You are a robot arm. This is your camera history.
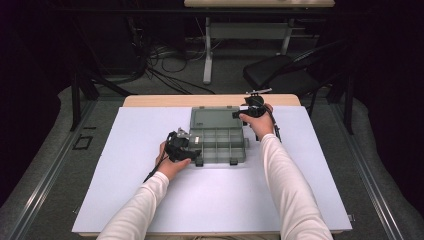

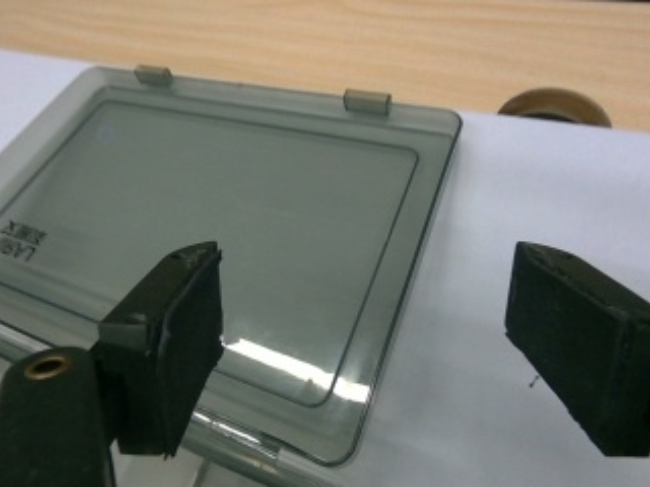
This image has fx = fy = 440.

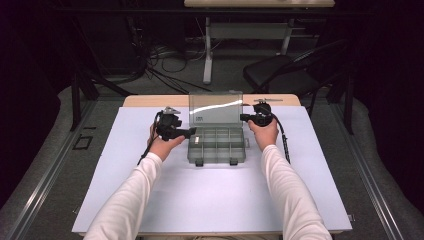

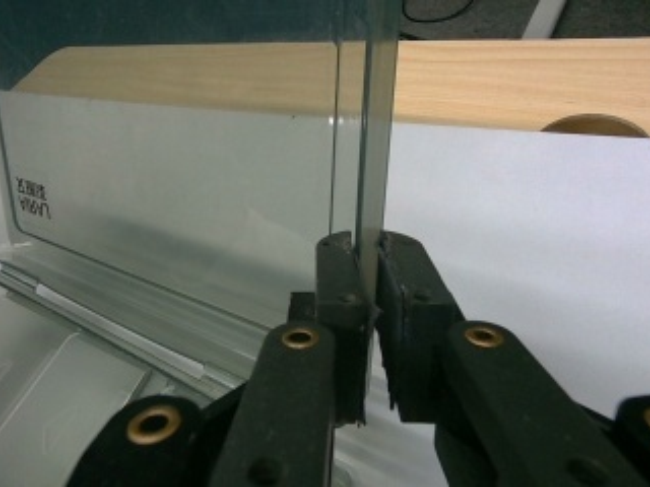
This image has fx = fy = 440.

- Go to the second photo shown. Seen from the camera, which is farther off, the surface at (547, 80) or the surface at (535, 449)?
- The surface at (547, 80)
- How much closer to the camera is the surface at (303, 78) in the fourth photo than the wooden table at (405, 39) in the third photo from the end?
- 12.8 centimeters
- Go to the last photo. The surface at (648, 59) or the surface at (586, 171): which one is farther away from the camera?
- The surface at (648, 59)
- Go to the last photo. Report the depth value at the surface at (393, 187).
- ~19.6 centimeters
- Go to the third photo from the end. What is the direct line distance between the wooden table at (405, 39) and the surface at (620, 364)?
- ~21.6 centimeters
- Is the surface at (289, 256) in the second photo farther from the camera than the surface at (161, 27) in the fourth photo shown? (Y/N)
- Y
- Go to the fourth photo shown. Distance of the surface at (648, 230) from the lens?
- ~14.8 centimeters
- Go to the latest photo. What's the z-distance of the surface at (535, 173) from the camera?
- ~17.5 centimeters
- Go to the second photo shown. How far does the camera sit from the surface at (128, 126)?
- ~22.5 centimeters
